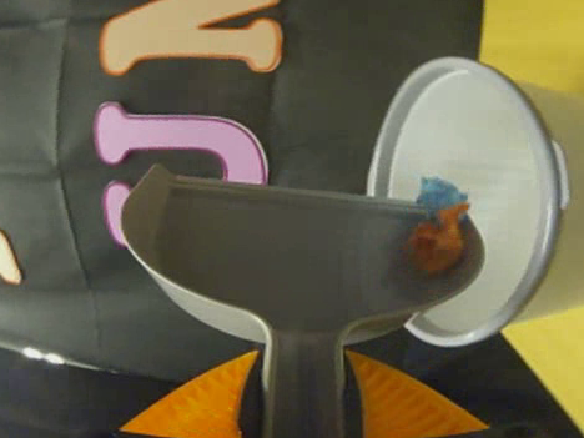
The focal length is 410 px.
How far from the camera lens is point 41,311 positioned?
0.720 metres

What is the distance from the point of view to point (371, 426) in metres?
0.083

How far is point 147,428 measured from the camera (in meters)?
0.081

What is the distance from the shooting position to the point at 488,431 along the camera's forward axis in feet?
0.221

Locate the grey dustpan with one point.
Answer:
(283, 250)
